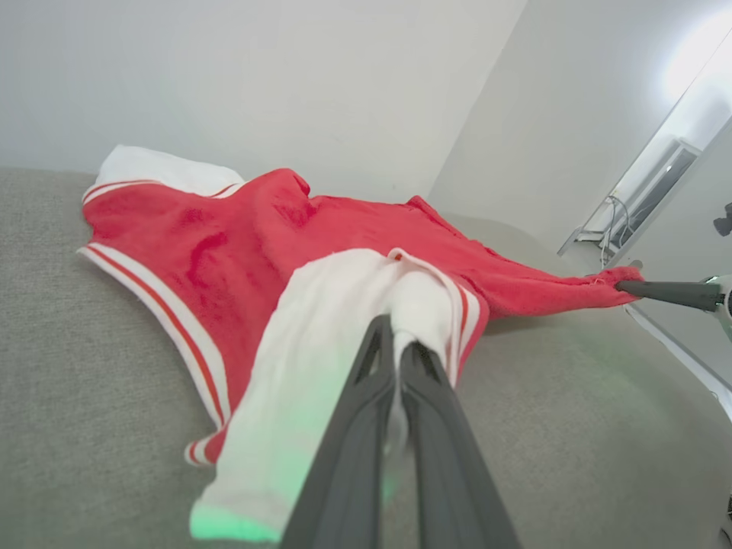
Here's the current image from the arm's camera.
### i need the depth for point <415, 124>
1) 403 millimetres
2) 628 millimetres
2

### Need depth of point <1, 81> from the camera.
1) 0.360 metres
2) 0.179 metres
1

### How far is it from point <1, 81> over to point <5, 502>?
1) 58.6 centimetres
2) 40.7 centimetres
2

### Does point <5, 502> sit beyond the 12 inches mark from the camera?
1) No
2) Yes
1

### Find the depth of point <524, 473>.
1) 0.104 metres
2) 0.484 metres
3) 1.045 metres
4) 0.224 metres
4

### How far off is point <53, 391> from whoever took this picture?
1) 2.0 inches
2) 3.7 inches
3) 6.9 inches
3

